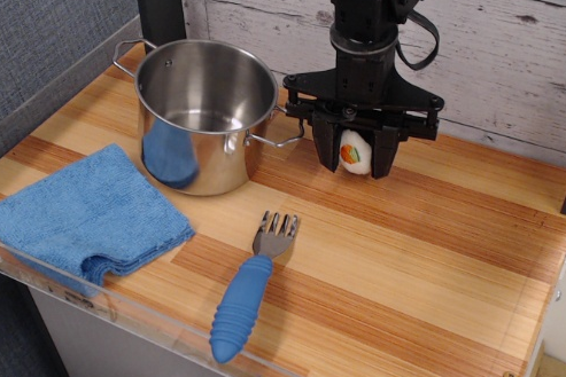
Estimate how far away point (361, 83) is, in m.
0.422
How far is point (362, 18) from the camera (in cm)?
38.7
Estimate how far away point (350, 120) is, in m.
0.457
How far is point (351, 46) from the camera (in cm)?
39.8
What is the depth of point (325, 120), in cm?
45.0
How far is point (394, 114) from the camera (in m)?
0.442
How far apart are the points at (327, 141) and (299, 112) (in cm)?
2.7
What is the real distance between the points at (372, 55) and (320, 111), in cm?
6.6
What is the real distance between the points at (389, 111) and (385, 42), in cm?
5.6
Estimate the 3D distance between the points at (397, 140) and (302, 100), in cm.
7.0
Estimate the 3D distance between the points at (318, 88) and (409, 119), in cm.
6.2
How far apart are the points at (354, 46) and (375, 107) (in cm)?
4.9
